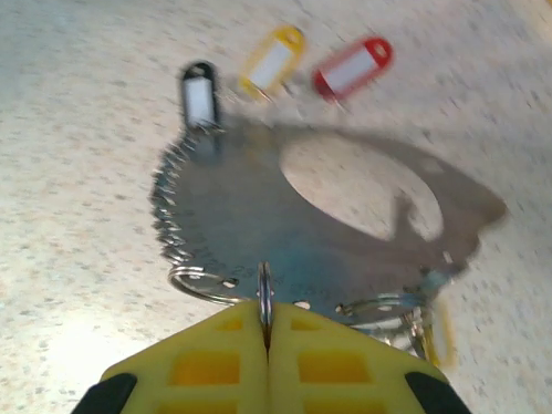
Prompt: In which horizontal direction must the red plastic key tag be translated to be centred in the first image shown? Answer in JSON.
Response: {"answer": "left"}

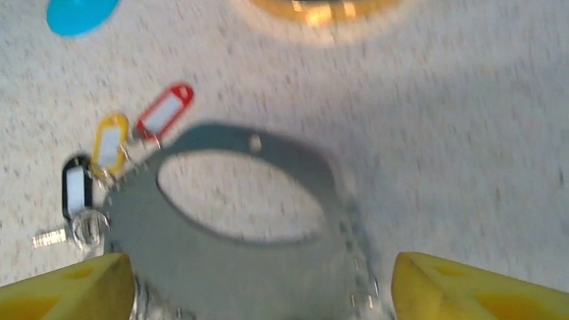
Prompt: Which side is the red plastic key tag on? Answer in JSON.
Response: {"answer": "left"}

